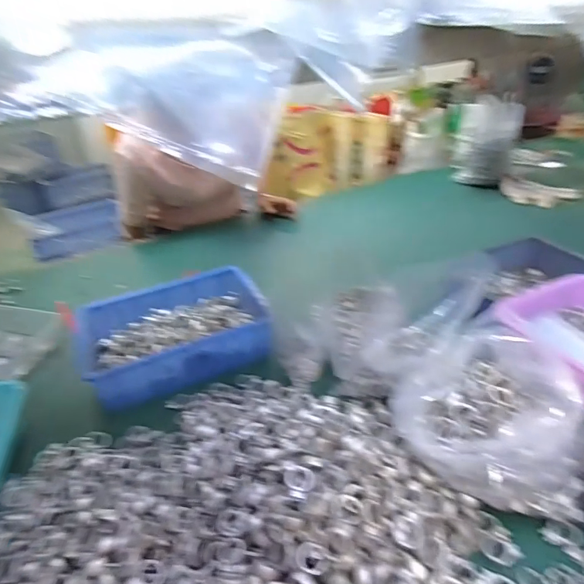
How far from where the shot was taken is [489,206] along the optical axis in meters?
1.227

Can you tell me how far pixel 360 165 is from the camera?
2.690 m

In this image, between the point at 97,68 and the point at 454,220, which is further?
the point at 454,220

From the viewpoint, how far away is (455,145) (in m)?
2.670

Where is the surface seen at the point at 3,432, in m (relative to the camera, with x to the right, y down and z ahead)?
(-0.380, 0.185, 0.569)

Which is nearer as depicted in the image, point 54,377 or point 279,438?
point 279,438

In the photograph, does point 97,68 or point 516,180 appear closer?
point 97,68

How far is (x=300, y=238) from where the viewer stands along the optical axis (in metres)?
1.166

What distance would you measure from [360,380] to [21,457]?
57.6cm

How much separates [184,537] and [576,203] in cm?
120.1

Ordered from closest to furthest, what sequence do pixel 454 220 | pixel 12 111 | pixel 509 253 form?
pixel 12 111, pixel 509 253, pixel 454 220

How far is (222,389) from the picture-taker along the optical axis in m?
0.679

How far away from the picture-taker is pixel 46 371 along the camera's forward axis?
805 millimetres

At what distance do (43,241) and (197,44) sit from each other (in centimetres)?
243.1

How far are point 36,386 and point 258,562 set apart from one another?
22.25 inches

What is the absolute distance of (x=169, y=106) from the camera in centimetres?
31.6

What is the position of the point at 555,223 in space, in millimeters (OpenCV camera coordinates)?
(654, -170, 1075)

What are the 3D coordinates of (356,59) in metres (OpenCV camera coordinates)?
(0.055, -0.200, 0.372)

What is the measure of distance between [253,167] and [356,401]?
426 millimetres

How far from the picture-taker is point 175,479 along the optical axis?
20.38 inches

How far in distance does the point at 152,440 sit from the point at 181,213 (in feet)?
2.677

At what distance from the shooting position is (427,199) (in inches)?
51.56

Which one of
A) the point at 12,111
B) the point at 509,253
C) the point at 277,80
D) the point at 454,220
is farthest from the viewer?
the point at 454,220
